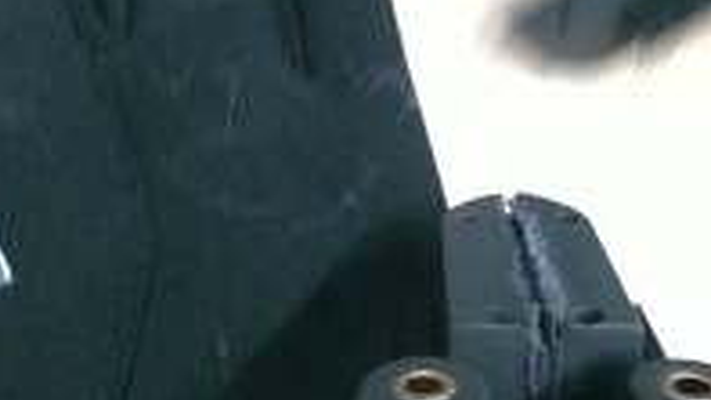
Distance of pixel (597, 221) from the lens (centimetres)? Answer: ~16.4 centimeters
How do pixel (359, 113) and pixel (572, 19) compare, which is closer to the camera? Answer: pixel (572, 19)
Between pixel (579, 398) and pixel (597, 221), what's the distance (centimetres)? Answer: ~9.0 centimeters
Looking at this photo, is pixel (579, 398) farther from the camera than pixel (124, 59)? Answer: no
